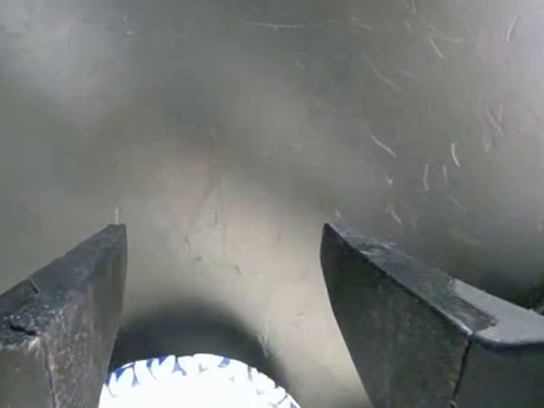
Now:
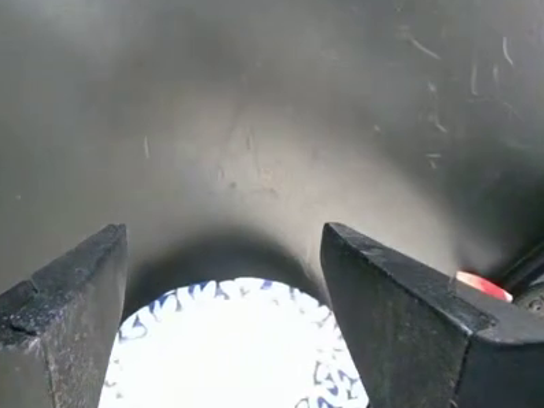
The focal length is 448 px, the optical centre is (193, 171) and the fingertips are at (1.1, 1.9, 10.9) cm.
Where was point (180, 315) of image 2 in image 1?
[137, 389]
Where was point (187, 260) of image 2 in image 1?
[147, 333]
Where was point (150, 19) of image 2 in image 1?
[137, 91]
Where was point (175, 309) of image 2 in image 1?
[131, 383]
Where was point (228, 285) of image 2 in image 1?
[186, 361]
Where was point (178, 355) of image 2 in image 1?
out of view
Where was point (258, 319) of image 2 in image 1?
[214, 398]
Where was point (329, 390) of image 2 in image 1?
out of view
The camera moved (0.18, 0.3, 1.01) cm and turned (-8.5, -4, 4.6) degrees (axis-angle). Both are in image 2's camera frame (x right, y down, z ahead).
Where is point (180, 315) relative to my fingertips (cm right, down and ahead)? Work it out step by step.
Same point in image 1: (137, 389)
Lens distortion: small
Corrected for the turn = (137, 389) rotated by (8.5, 4, -4.6) degrees = (185, 313)
Disparity in x = 185 - 180 = 5 px, too small to triangulate
Estimated depth ≈ 27.4 cm
Right of the camera = (x - centre x) · depth / focal length = (180 - 193) · 27.4 / 448 = -0.8 cm
Down from the camera = (y - centre y) · depth / focal length = (315 - 171) · 27.4 / 448 = 8.8 cm
From the fingertips = (right, down, depth) - fingertips = (-0.8, 8.8, 27.4) - (1.1, 1.9, 10.9) = (-1.9, 6.9, 16.5) cm
Is that point where the fingertips would close? no
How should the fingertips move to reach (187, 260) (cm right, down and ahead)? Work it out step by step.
Same point in image 1: (147, 333)
Lens distortion: small
Corrected for the turn = (147, 333) rotated by (8.5, 4, -4.6) degrees = (190, 263)
Disparity in x = 190 - 187 = 3 px, too small to triangulate
Estimated depth ≈ 31.8 cm
Right of the camera = (x - centre x) · depth / focal length = (187 - 193) · 31.8 / 448 = -0.4 cm
Down from the camera = (y - centre y) · depth / focal length = (260 - 171) · 31.8 / 448 = 6.3 cm
From the fingertips = (right, down, depth) - fingertips = (-0.4, 6.3, 31.8) - (1.1, 1.9, 10.9) = (-1.5, 4.4, 20.9) cm
Is that point where the fingertips would close? no
